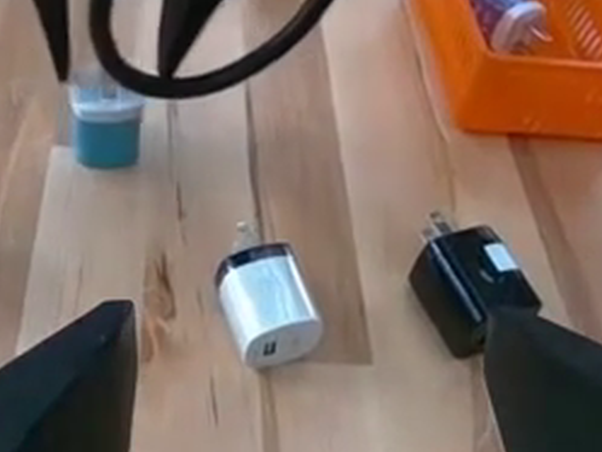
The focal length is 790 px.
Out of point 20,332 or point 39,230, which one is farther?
point 39,230

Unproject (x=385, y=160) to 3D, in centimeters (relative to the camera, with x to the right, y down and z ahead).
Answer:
(3.9, -3.1, 37.2)

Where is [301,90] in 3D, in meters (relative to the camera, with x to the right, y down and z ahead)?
(-0.001, -0.067, 0.391)

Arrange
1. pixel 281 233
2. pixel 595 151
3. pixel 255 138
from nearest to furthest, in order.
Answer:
1. pixel 281 233
2. pixel 255 138
3. pixel 595 151

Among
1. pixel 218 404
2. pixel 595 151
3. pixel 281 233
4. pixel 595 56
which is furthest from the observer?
pixel 595 56

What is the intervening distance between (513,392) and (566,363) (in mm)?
14

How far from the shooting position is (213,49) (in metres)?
0.400

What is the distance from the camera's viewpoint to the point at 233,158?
353 mm

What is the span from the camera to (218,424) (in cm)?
27.2

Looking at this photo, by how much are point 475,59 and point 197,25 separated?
0.131 meters

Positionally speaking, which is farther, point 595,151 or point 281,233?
point 595,151

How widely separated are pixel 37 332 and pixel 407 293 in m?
0.146

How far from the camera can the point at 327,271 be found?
324 mm

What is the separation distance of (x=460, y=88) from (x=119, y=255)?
0.607ft

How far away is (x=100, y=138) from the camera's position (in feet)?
1.063

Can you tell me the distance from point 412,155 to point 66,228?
0.541 feet

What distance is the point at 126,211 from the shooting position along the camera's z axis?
322 millimetres

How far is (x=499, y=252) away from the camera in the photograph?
0.305 m

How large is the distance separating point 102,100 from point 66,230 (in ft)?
0.182

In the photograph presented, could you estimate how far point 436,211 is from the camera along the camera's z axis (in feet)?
1.172

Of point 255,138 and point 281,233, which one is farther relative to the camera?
point 255,138

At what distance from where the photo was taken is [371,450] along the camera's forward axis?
277 mm

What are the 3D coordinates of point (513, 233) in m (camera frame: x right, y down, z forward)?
(0.094, 0.003, 0.358)
